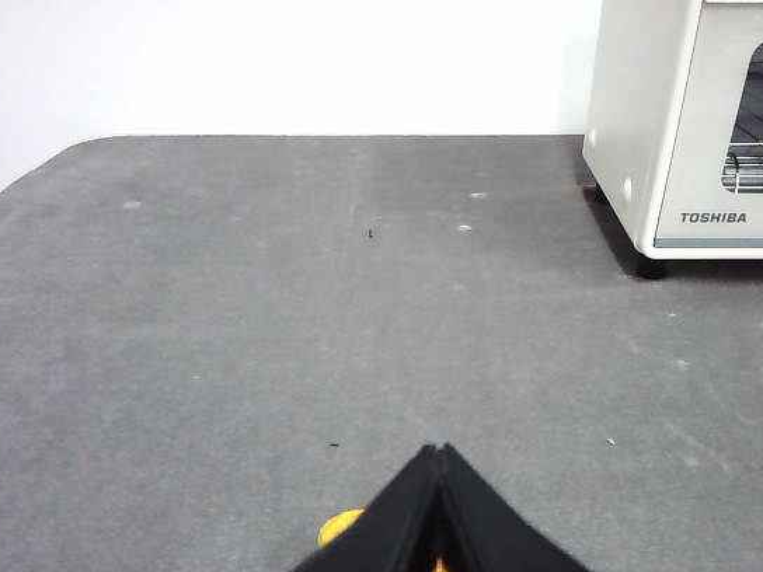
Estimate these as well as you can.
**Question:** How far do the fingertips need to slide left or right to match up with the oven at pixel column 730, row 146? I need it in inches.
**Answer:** 6.6 in right

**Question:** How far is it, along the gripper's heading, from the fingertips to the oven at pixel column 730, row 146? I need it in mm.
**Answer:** 281 mm

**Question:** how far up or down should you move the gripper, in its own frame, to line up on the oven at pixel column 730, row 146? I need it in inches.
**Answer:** 1.8 in up

